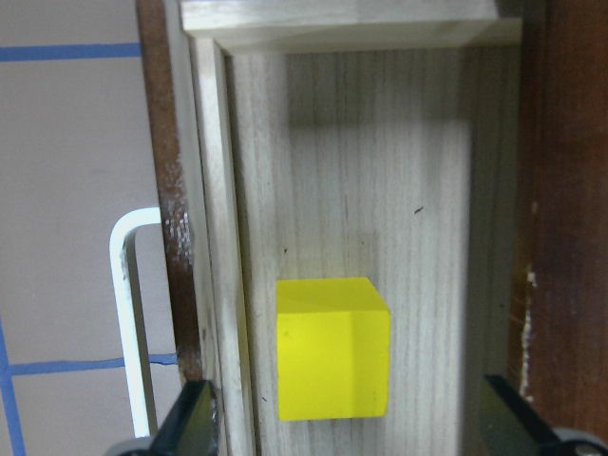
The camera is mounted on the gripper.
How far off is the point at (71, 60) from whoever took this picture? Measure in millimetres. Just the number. 321
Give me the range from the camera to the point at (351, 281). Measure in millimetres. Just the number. 221
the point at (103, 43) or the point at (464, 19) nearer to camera point at (464, 19)
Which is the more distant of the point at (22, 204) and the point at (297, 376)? point at (22, 204)
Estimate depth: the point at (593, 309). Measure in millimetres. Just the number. 165
